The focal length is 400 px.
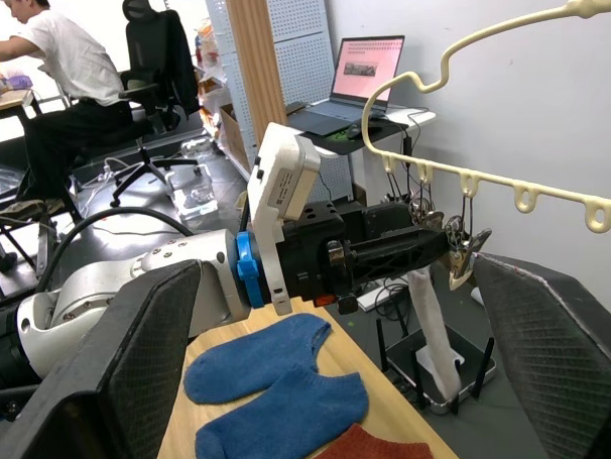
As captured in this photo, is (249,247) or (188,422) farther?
(188,422)

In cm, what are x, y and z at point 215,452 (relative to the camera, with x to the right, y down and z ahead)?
(-8.3, 20.4, 35.7)

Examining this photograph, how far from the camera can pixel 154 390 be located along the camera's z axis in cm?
7.4

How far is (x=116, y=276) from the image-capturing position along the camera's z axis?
237 mm

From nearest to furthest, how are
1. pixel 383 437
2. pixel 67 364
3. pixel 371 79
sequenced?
pixel 67 364 → pixel 383 437 → pixel 371 79

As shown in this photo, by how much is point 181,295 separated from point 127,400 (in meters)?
0.030

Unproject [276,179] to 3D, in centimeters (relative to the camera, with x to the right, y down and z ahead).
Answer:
(-1.4, -2.5, 19.5)

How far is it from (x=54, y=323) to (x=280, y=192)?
0.508ft

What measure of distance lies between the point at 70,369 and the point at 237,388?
0.394 meters

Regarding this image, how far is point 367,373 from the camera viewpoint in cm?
41.5

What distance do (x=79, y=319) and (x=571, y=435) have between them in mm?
232

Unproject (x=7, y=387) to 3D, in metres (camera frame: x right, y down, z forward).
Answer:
(-0.170, 0.090, 0.221)

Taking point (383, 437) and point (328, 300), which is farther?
point (383, 437)

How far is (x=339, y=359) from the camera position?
0.439 meters

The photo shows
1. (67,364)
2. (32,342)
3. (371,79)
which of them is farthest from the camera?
(371,79)

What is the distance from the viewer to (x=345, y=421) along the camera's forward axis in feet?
1.201

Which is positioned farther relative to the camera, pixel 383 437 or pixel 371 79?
pixel 371 79

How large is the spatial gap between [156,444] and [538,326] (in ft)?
0.258

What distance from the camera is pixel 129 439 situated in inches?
2.56

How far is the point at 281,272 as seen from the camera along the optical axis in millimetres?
221

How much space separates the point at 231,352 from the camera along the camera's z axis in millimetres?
469

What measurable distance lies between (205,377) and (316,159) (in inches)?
13.04

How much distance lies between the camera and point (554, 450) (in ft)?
0.241
